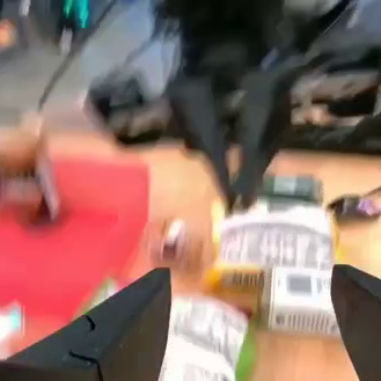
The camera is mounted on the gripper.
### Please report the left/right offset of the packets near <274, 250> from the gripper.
4.7 cm to the right

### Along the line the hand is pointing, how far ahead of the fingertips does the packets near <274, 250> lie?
22.5 cm

